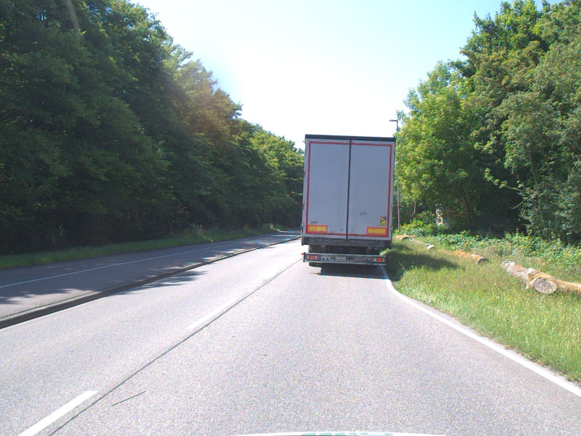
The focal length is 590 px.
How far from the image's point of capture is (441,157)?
37351 millimetres

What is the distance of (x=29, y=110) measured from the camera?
23616 mm

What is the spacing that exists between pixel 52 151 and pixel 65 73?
2.81m

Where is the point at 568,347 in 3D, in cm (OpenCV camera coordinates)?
(298, 132, 617)

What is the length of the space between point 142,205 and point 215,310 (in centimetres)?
2674

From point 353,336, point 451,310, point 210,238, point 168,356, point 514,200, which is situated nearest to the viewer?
point 168,356

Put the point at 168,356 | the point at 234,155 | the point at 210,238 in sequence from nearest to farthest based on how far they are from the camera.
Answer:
the point at 168,356
the point at 210,238
the point at 234,155

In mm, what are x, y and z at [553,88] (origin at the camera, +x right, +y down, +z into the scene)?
(10211, -4803, 22327)

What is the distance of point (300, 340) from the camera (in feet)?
24.5

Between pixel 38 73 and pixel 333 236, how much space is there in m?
13.9

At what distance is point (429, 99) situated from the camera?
3385 centimetres

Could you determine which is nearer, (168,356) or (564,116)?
(168,356)

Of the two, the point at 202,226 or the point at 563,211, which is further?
the point at 202,226

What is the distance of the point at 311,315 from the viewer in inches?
364

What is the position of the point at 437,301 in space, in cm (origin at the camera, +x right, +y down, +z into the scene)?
(271, 146, 1071)

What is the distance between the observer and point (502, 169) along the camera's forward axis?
33.6 metres

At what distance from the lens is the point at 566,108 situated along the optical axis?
22281 mm

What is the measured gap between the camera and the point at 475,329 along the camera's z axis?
817 cm

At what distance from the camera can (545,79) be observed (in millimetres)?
21804

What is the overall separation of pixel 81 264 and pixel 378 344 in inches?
588

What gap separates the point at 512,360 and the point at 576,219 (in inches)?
828

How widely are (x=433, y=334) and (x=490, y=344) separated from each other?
89 centimetres

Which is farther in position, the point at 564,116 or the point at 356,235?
the point at 564,116
